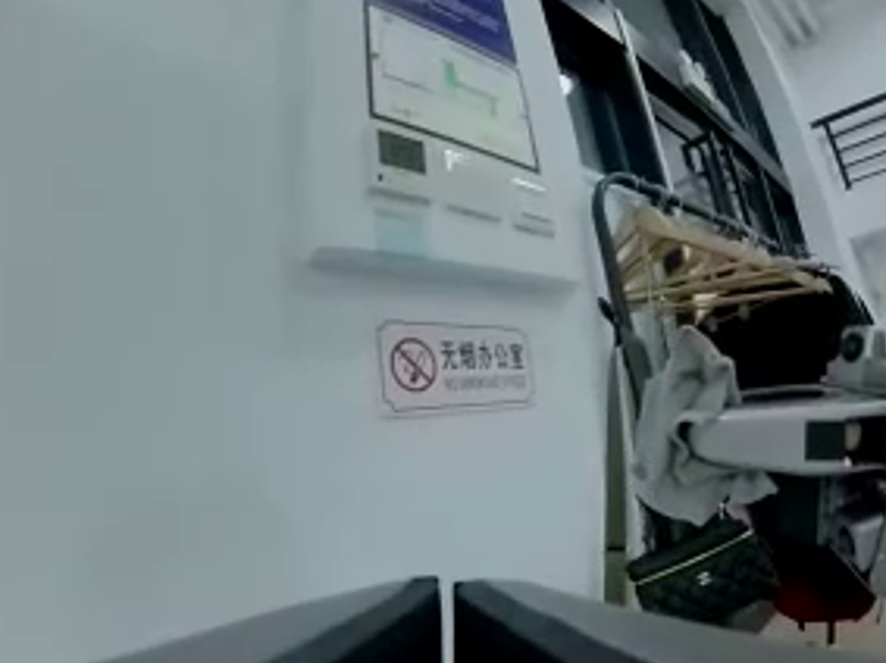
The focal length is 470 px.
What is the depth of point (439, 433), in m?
0.567
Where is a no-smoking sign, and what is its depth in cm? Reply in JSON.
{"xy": [430, 364], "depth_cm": 58.2}
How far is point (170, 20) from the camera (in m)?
0.446
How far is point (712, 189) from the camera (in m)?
2.427
